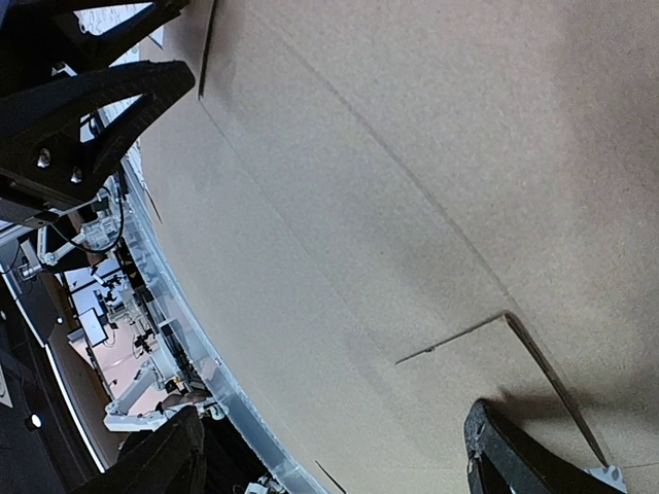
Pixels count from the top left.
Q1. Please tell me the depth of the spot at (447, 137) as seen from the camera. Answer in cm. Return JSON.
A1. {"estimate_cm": 6.6}

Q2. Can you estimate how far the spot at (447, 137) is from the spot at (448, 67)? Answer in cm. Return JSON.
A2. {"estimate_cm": 1.4}

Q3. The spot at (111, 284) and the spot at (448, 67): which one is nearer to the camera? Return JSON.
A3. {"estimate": "spot at (448, 67)"}

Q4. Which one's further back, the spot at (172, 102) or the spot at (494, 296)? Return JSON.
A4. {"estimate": "spot at (172, 102)"}

